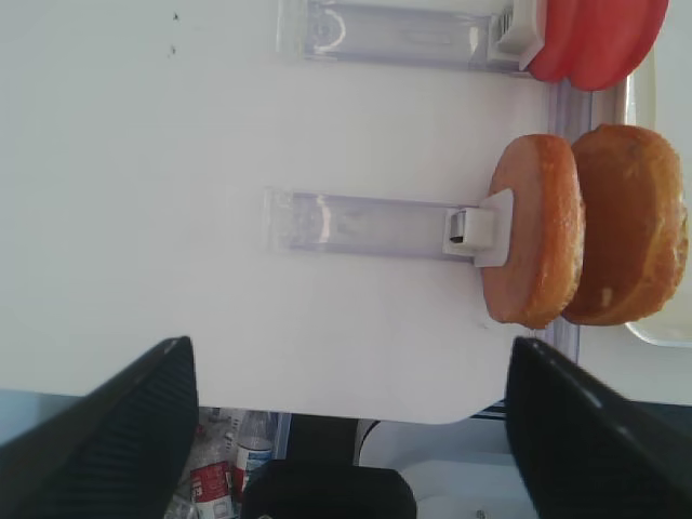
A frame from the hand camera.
Input: how far is the bun halves near column 535, row 243 off the gripper centerline, left or right, in centimeters? No need to be exact.
Output: 8 cm right
Input: In gripper-forward terms, how far away is the bun halves near column 535, row 243 from the tips, in centimeters? No need to be exact.
Output: 10 cm
